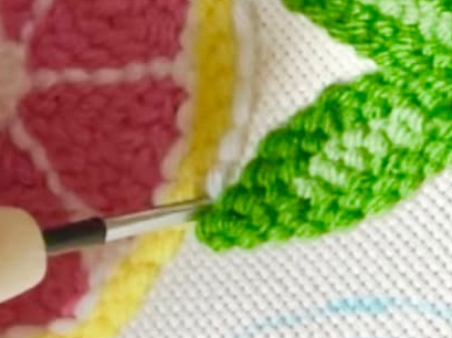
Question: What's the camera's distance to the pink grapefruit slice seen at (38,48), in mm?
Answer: Roughly 332 mm.

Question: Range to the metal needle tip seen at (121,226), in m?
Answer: Approximately 0.312 m.

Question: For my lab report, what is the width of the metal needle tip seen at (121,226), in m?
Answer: The metal needle tip seen at (121,226): about 0.003 m.

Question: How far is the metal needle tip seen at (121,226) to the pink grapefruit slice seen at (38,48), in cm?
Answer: Roughly 3.7 cm in a straight line.

